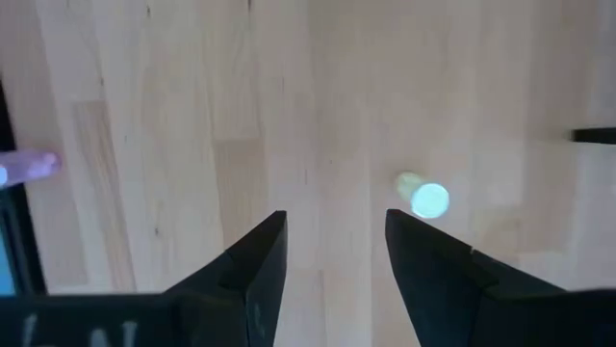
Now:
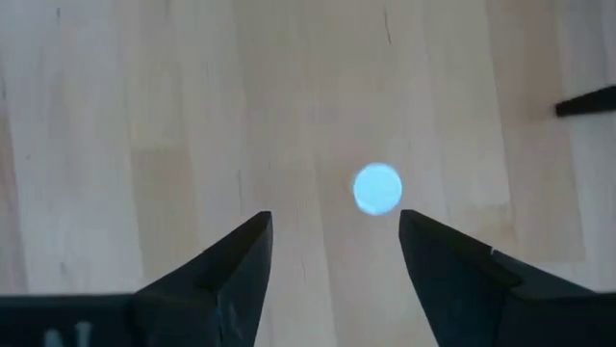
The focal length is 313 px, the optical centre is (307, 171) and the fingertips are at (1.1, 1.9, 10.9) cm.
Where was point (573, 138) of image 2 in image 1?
[581, 161]
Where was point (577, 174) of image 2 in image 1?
[577, 189]
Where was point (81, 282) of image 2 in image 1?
[171, 245]
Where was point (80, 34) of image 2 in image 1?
[169, 32]
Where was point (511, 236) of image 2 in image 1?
[516, 230]
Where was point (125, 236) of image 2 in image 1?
[208, 211]
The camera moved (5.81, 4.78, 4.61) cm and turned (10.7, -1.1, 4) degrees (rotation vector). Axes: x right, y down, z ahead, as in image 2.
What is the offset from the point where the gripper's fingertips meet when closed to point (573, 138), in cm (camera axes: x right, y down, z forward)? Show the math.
In image 1: (581, 161)
Lens distortion: small
Corrected for the turn = (581, 161) rotated by (-10.7, 1.1, -4) degrees = (594, 200)
Parallax in y = 200 - 138 = 62 px
Pixels from centre = 200 - 171 = 29 px
Depth = (focal length · move down - pixels from centre · move ahead) / parallax = (313 · 4.78 - 29 · 4.61) / 62 = (1496.14 - 133.69) / 62 = 1362.45 / 62 = 22.0 cm
Right of the camera ≈ 19.0 cm
Down from the camera ≈ -2.4 cm
Offset = (right, down, depth) - fingertips = (19.0, -2.4, 22.0) - (1.1, 1.9, 10.9) = (17.9, -4.3, 11.1) cm
Between the fingers? no
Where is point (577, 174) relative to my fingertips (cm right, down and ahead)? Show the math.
In image 1: (577, 189)
Lens distortion: small
Corrected for the turn = (577, 189) rotated by (-10.7, 1.1, -4) degrees = (597, 230)
Parallax in y = 230 - 174 = 56 px
Pixels from centre = 230 - 171 = 59 px
Depth = (focal length · move down - pixels from centre · move ahead) / parallax = (313 · 4.78 - 59 · 4.61) / 56 = (1496.14 - 271.99) / 56 = 1224.15 / 56 = 21.9 cm
Right of the camera ≈ 19.2 cm
Down from the camera ≈ 0.3 cm
Offset = (right, down, depth) - fingertips = (19.2, 0.3, 21.9) - (1.1, 1.9, 10.9) = (18.1, -1.6, 11.0) cm
Between the fingers? no
